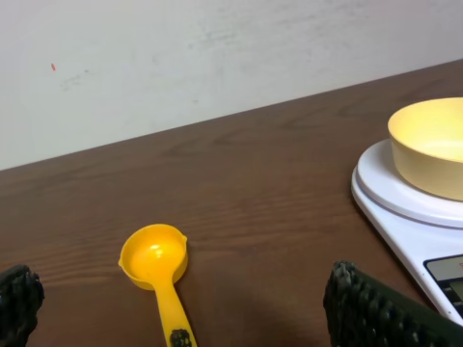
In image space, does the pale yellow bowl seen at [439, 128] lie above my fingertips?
yes
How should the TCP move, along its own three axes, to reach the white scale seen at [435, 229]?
right 8.0 inches, then down 3.1 inches, then forward 5.3 inches
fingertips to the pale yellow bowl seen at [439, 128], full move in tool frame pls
right 9.9 inches, then down 0.9 inches, then forward 8.8 inches
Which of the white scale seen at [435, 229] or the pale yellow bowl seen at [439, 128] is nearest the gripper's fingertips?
the white scale
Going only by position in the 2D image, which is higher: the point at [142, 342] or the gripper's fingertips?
the gripper's fingertips
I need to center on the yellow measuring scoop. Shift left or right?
left
